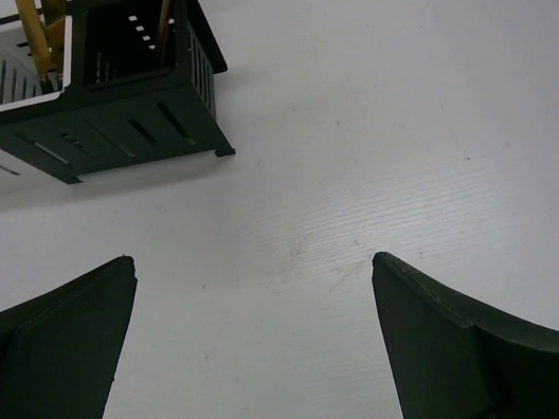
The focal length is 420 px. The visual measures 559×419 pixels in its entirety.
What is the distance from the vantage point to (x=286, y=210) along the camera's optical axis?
398mm

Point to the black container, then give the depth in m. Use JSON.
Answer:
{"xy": [140, 111], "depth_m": 0.326}

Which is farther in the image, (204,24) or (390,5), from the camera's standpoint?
(390,5)

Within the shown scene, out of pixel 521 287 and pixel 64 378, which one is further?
pixel 521 287

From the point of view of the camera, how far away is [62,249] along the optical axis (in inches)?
16.67

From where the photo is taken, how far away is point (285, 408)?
350mm

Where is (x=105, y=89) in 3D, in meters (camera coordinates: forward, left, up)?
(0.309, 0.131, 0.090)

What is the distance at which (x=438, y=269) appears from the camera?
362mm

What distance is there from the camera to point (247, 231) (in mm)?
398

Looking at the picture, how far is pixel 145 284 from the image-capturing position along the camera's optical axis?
399mm

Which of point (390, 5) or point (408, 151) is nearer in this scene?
point (408, 151)

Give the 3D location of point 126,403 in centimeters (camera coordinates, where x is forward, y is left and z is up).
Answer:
(37.1, 13.8, -17.5)

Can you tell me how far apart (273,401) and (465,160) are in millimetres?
273

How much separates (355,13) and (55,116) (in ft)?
1.043

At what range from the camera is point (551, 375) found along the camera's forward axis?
0.055 m

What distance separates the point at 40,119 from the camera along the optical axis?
1.036ft

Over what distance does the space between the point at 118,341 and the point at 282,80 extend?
0.360 metres

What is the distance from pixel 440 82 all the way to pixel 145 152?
0.294 metres
